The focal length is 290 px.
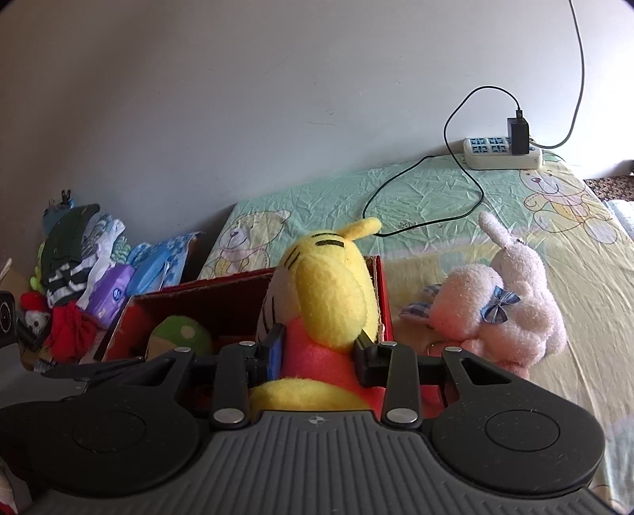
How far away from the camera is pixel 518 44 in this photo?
0.37 m

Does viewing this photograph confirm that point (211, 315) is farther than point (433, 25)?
No

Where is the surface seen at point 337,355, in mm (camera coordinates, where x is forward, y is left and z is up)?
(115, -8, -40)

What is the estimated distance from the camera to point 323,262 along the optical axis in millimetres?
137

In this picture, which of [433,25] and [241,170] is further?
[241,170]

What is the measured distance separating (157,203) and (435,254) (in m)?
0.71

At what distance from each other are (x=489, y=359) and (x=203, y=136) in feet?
2.17

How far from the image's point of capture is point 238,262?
0.51 meters

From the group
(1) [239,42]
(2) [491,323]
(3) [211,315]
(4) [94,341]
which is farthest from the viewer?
(4) [94,341]

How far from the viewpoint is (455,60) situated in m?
0.43

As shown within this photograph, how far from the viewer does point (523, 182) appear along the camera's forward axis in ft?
1.42

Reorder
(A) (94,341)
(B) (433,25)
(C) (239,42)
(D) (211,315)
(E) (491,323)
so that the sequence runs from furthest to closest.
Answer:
(A) (94,341) > (C) (239,42) > (B) (433,25) > (D) (211,315) > (E) (491,323)

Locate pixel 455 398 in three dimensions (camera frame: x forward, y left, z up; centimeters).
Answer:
(6.4, -3.5, -3.6)

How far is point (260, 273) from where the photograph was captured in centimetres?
26.7

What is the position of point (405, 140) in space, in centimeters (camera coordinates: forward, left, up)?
(56.7, -18.3, 24.5)

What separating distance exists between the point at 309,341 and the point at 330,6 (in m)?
0.56

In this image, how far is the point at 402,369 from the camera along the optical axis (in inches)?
3.07

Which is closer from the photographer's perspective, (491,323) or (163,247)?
(491,323)

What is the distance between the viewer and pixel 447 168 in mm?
532

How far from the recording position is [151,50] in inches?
17.34

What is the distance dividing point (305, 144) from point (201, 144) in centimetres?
24.0

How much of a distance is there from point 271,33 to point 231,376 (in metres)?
0.58

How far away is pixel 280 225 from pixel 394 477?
0.53 m
